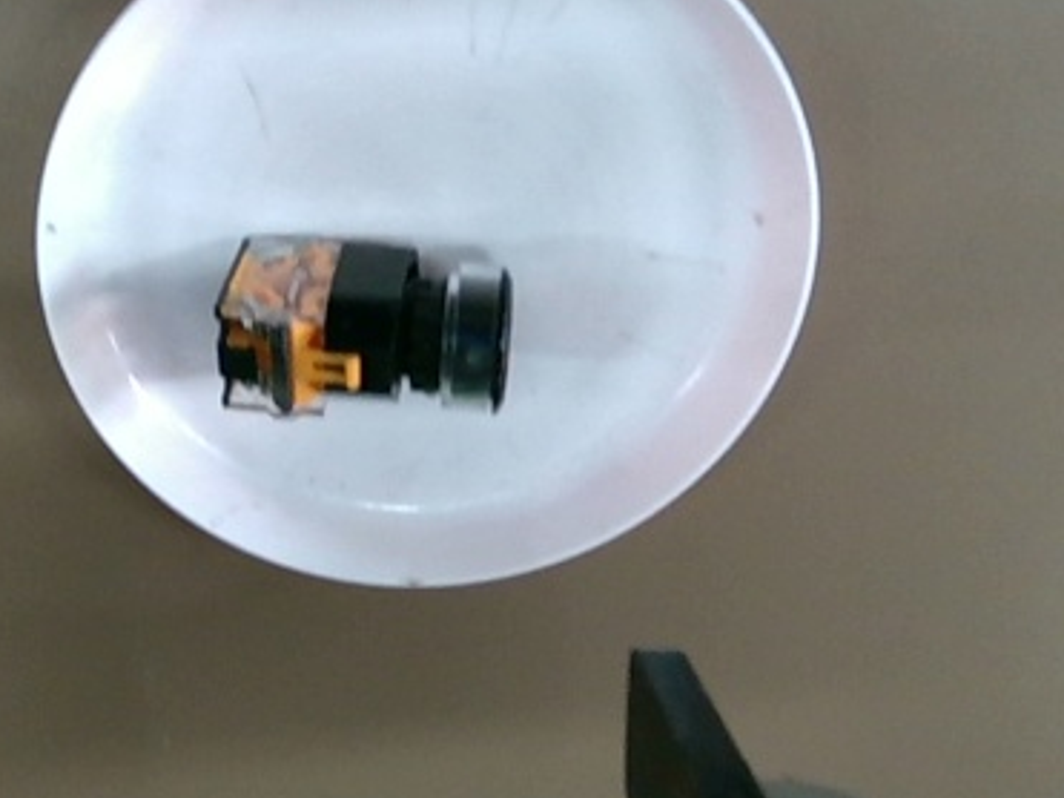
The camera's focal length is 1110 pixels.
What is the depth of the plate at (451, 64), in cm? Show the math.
True size: about 18.3 cm
Edges: (38, 228), (815, 228)
Apparent size = 815 - 38 = 777 px
Depth = focal length * true size / apparent size = 1110 * 18.3 / 777 = 26.1 cm
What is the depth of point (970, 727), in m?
0.363
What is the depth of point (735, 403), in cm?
28.6
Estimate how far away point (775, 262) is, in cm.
27.4
